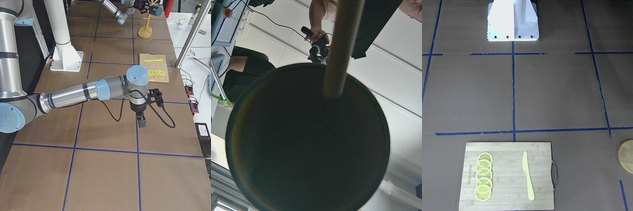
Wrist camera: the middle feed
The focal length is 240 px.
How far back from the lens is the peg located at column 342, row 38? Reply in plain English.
The depth is 101 millimeters.
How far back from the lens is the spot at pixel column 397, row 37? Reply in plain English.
The depth is 2249 millimeters.
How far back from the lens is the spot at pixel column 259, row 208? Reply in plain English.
The depth is 126 millimeters.
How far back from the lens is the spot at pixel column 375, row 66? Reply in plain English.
The depth is 2440 millimeters.
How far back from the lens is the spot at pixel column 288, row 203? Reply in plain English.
The depth is 135 millimeters.
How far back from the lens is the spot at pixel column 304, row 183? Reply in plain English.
The depth is 144 millimeters.
